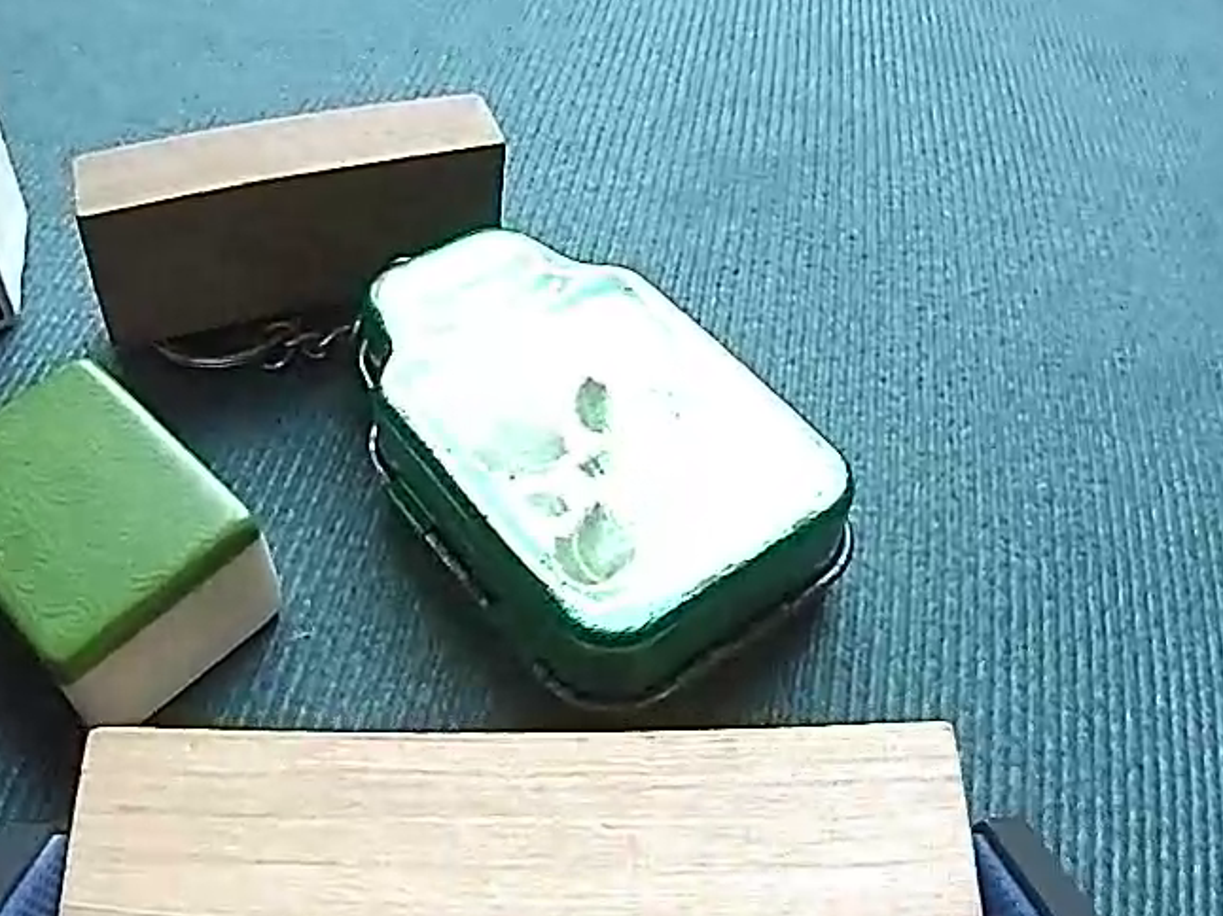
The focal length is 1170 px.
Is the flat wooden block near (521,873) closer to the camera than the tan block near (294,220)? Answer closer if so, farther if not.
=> closer
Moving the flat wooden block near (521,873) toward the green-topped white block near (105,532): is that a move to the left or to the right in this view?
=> left
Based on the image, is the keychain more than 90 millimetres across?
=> no
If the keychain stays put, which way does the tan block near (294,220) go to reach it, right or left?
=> right
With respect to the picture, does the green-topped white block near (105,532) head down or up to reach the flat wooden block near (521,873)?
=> down
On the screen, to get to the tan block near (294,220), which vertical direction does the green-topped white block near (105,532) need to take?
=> up
